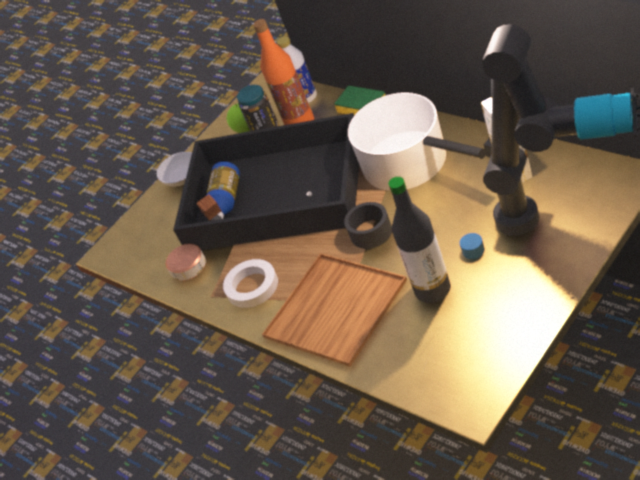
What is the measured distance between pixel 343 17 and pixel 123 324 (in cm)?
117.1

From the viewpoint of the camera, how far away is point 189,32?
14.093 feet

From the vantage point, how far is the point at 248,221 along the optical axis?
237.7cm

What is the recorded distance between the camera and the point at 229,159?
104.03 inches

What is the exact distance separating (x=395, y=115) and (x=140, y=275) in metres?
0.690

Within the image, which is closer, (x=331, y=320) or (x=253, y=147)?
(x=331, y=320)

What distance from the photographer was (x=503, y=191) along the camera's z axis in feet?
6.972

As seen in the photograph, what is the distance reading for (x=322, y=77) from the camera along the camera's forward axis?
9.776 ft

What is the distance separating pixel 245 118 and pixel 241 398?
31.01 inches

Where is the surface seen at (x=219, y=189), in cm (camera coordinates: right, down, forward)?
(-23.1, -11.6, 247.9)

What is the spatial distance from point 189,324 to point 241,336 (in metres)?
0.964

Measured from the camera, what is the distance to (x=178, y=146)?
149.40 inches

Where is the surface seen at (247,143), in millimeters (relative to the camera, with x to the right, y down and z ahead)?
(-174, -232, 2599)

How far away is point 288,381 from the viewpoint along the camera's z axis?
2.916m

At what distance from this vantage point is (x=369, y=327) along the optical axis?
214.7 centimetres

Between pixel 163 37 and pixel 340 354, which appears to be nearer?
pixel 340 354
